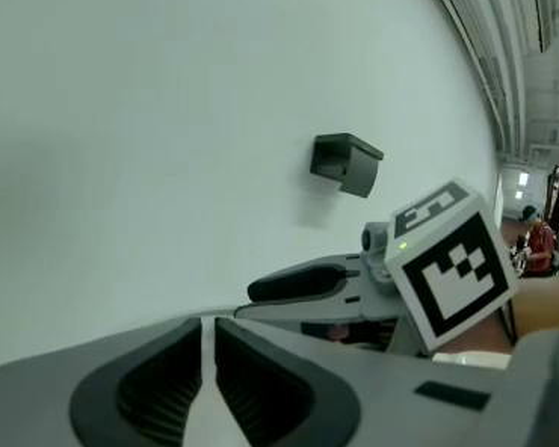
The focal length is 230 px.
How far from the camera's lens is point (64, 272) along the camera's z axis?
0.290 metres

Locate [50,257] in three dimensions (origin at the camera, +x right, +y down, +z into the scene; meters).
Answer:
(-0.393, 0.070, 0.269)

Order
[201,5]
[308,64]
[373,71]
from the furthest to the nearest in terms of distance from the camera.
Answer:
1. [373,71]
2. [308,64]
3. [201,5]

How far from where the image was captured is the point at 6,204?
202 millimetres

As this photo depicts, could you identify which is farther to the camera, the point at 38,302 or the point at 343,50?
the point at 343,50

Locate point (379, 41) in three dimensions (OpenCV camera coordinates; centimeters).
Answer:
(40.1, -62.9, 69.0)

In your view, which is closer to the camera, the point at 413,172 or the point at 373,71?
the point at 373,71

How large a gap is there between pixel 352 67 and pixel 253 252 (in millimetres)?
615

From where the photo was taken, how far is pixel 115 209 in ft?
1.081

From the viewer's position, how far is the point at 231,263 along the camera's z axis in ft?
1.675

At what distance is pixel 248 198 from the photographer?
0.496m

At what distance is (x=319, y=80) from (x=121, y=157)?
516 mm

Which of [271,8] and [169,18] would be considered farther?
[271,8]

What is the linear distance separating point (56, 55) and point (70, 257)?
36.7cm

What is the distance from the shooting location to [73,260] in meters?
0.297

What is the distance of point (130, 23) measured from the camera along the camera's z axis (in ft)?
0.847

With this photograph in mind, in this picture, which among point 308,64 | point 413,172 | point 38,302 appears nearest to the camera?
point 38,302

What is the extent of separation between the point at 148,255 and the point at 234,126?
12.48 inches

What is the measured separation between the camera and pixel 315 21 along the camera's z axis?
1.650 feet

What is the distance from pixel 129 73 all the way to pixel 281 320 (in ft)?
1.426

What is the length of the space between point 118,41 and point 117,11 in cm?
6.5

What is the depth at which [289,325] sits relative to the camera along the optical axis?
164mm

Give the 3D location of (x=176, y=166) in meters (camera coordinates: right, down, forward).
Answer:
(-0.188, -0.106, 0.382)
